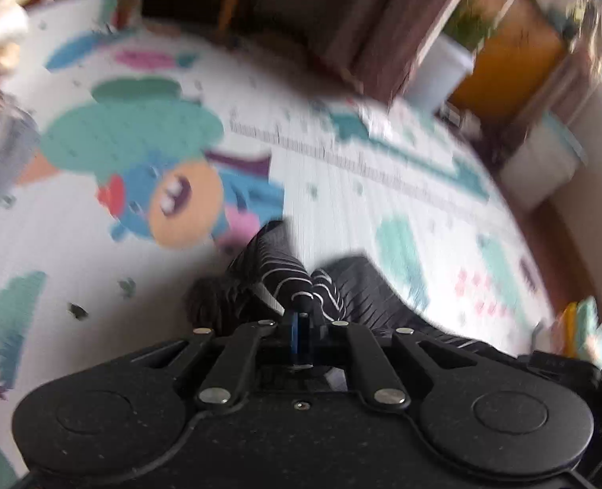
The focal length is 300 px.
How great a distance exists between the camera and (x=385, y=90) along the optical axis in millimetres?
643

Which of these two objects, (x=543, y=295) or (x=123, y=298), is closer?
(x=123, y=298)

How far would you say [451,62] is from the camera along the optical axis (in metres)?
0.94

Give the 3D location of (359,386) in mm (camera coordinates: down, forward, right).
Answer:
(35, 67, 15)

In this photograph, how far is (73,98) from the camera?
0.42 metres

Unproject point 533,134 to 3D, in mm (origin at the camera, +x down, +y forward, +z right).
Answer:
(-547, 1046, 1145)

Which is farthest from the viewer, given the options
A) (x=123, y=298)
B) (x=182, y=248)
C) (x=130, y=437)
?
(x=182, y=248)

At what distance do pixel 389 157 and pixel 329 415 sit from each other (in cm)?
75.8

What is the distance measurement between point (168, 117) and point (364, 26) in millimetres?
627

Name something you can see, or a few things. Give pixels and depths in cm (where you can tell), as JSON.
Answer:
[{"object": "mat", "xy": [83, 239], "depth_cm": 29.8}, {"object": "striped garment", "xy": [357, 291]}]

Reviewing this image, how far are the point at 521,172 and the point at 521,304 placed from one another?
89.9cm

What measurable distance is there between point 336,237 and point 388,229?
12.9 centimetres

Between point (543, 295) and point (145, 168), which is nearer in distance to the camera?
point (145, 168)

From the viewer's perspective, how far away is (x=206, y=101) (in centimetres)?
56.1

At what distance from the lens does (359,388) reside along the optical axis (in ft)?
0.22

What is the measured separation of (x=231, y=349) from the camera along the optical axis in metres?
0.08

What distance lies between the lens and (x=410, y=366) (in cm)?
7.7

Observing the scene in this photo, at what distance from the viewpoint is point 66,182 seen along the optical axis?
326 mm
